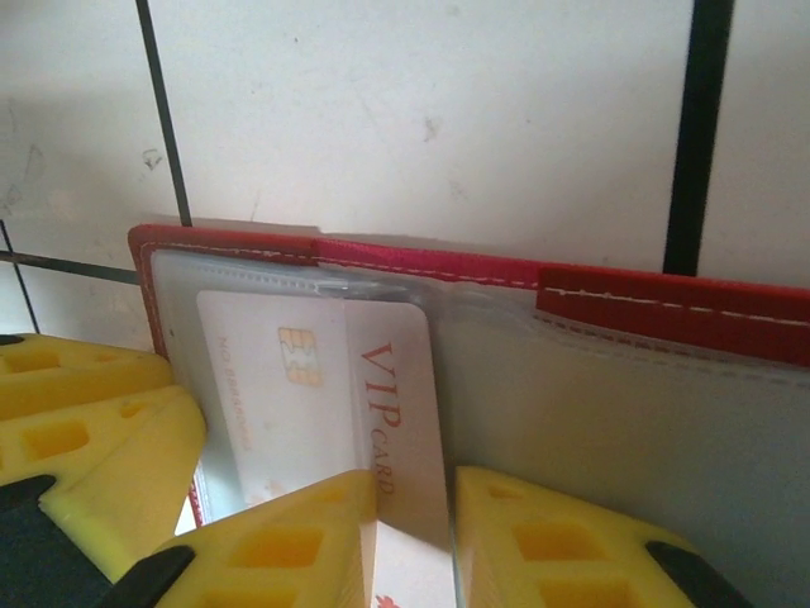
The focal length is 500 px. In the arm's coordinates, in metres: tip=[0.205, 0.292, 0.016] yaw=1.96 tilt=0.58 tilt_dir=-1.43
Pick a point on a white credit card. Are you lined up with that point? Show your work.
White credit card: at (380, 380)
Where the gripper would land: (415, 494)
Gap right in the image ≈ -0.006 m
Gap up in the image ≈ 0.023 m
Image right, in the arm's axes = (cos(yaw), sin(yaw)) = (cos(1.96), sin(1.96)) = (-0.379, 0.925)
Image up, in the arm's axes = (-sin(yaw), cos(yaw)) = (-0.925, -0.379)
Move = gap right × image right + gap up × image up = -0.006 × (-0.379, 0.925) + 0.023 × (-0.925, -0.379) = (-0.019, -0.014) m
New position = tip + move = (0.205, 0.292) + (-0.019, -0.014) = (0.186, 0.278) m
Length of the move = √((-0.019)² + (-0.014)²) = 0.024 m
Lined up (within 0.02 m)? 0.024 ≥ 0.02, so no
